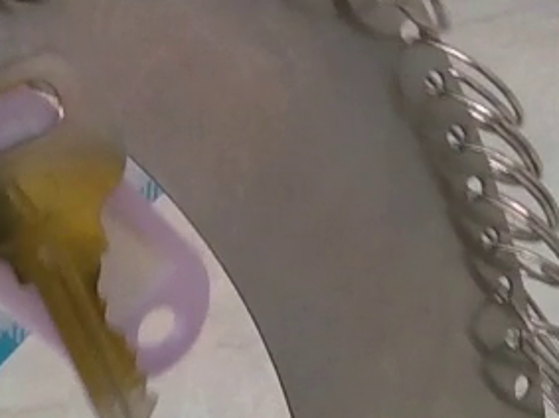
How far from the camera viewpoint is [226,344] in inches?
23.31

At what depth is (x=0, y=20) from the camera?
11.9cm

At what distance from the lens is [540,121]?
58.2 centimetres

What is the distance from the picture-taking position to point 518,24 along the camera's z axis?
2.207 feet

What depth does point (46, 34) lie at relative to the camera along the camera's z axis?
125 mm
